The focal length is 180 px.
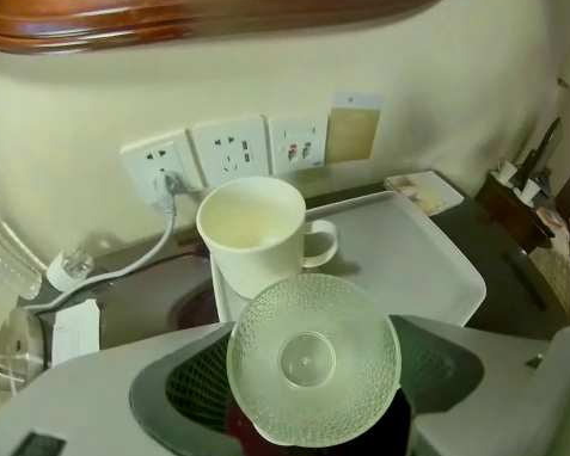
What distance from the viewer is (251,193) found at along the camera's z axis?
16.4 cm

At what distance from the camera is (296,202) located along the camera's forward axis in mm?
145

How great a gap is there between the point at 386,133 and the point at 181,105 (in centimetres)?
33.1

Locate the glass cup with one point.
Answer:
(313,359)

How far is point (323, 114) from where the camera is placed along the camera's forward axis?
23.3 cm

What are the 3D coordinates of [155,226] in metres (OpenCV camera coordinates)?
(-0.211, -0.003, 0.270)

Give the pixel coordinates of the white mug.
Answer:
(250, 235)

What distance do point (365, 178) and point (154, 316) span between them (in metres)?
0.420

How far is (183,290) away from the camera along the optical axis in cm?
20.9

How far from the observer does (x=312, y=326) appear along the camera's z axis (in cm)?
9.3

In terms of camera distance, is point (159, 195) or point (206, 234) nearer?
point (206, 234)

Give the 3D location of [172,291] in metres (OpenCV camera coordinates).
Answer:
(-0.142, 0.079, 0.207)

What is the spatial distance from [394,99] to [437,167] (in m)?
0.314

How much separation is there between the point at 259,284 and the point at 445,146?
566 millimetres

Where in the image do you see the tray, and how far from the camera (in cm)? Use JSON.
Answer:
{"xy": [435, 265], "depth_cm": 19.9}

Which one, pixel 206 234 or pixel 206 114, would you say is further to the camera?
pixel 206 114

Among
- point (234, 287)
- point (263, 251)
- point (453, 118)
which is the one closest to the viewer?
point (263, 251)

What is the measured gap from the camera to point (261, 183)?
0.162 m

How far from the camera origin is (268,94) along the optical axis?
19.8 centimetres

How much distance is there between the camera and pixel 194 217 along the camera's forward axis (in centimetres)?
28.5
